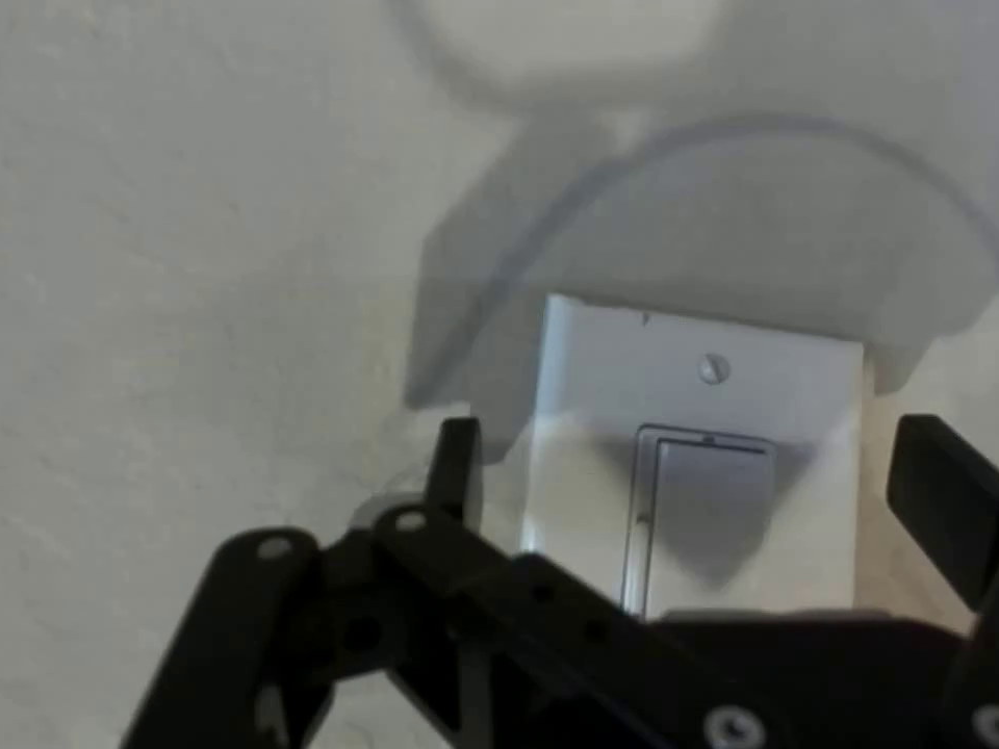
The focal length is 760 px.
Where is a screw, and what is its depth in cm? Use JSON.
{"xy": [714, 367], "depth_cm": 17.4}
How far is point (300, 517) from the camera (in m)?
0.162
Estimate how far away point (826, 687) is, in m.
0.085
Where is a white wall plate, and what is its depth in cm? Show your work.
Location: (621, 383)
Edge pixels: (531, 446), (857, 483)
Size in the image = √((857 − 531)² + (483 − 446)²) = 328 px
True size ≈ 7.7 cm
Distance from the camera = focal length × true size ÷ size in the image = 760 × 7.7 ÷ 328 = 17.8 cm
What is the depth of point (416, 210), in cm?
17.4
